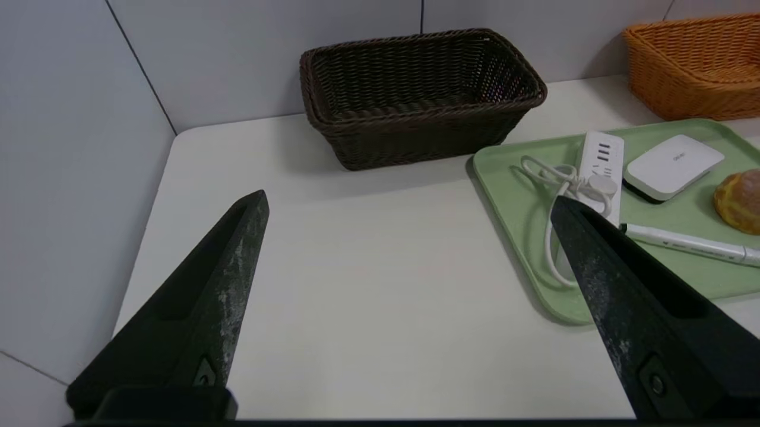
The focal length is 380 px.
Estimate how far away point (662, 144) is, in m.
0.485
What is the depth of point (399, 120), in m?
0.432
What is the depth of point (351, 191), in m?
0.501
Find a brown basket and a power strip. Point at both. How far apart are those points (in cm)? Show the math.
Brown basket: pixel (415, 98), depth ≈ 61.5 cm
Power strip: pixel (600, 156), depth ≈ 47.4 cm
Difference in the image plane ≈ 24.5 cm
Depth difference = 61.5 − 47.4 = 14.1 cm
Distance = √(difference in the image plane² + depth difference²) = √(24.5² + 14.1²) = 28.3 cm
